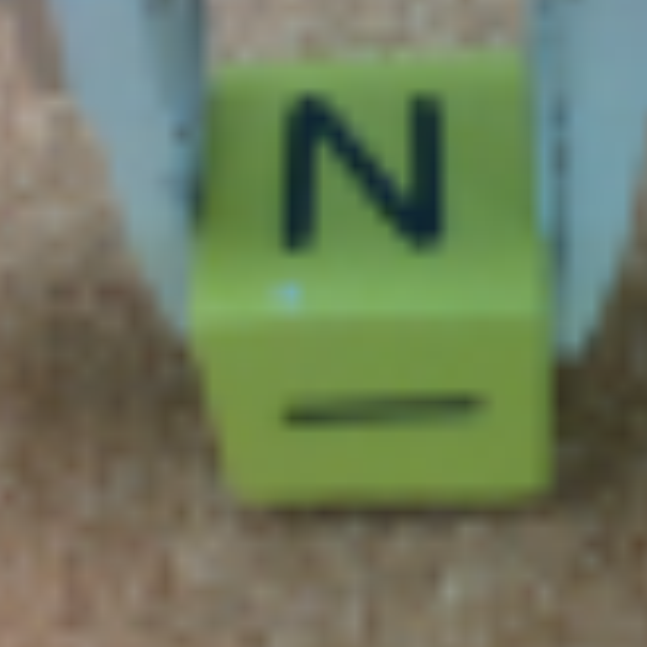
What's the distance to point (228, 23) from the camera position? Use centimetres. Round it.
Answer:
24
Checking: how far is the yellow block at (386, 276) from my camera right now? Use centimetres. Round it.
Answer:
17
How far is the yellow block at (386, 276) located from point (228, 23)? Use centimetres. Round it.
Answer:
9
Depth check: which is nearer the camera, point (591, 433) or point (481, 197)?
Answer:
point (481, 197)
Please determine whether point (55, 260) is closer to the camera than point (323, 402). Reply YES or NO.
Answer:
NO
Tell me if point (244, 402) is beyond 14 cm from the camera. Reply YES or NO.
Answer:
YES
Find the depth of point (71, 607). Use centimetres. Round it.
Answer:
19
